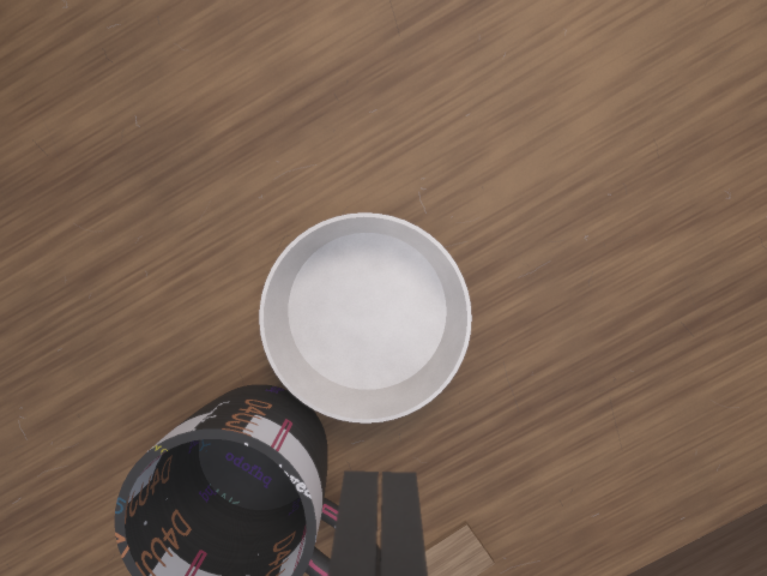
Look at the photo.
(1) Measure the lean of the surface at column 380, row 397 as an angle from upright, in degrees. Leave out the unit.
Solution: 15
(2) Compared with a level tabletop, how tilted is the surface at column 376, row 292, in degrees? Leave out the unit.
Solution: 0
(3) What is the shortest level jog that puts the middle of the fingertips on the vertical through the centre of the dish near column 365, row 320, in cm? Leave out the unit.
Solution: 2.4
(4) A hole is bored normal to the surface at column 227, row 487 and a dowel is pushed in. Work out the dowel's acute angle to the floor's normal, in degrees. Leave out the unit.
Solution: 0
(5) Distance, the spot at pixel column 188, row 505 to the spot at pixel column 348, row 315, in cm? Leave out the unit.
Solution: 12.3
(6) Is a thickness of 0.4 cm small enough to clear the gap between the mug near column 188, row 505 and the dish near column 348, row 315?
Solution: yep
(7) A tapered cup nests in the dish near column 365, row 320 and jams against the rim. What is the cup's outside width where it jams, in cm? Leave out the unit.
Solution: 9.6
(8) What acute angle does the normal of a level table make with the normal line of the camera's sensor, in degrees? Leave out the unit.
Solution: 5
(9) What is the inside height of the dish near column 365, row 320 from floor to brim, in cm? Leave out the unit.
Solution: 2.5
